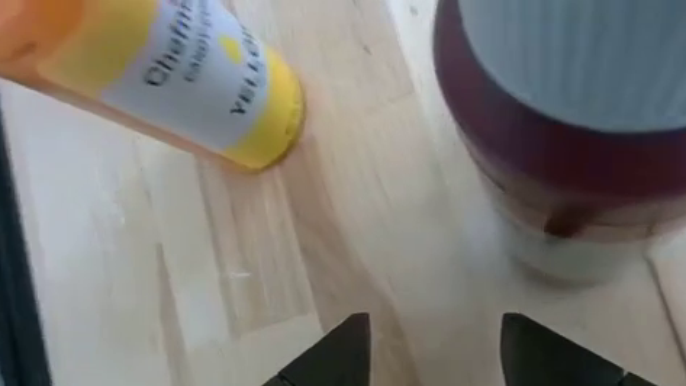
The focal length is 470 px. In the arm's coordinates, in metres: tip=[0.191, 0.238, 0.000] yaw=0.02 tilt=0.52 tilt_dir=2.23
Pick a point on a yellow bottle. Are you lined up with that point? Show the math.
Yellow bottle: at (158, 73)
Where the gripper would land: (456, 332)
Error right in the picture ≈ -0.043 m
Error up in the picture ≈ 0.051 m
Picture right, in the arm's axes = (cos(yaw), sin(yaw)) = (cos(0.02), sin(0.02)) = (1.000, 0.020)
Picture up, in the arm's axes = (-sin(yaw), cos(yaw)) = (-0.020, 1.000)
Move = error right · picture right + error up · picture up = -0.043 · (1.000, 0.020) + 0.051 · (-0.020, 1.000) = (-0.044, 0.050) m
Target = tip + move = (0.191, 0.238) + (-0.044, 0.050) = (0.147, 0.288) m
Distance to move = √((-0.044)² + 0.050²) = 0.067 m
Lined up (within 0.02 m)? 0.067 ≥ 0.02, so no
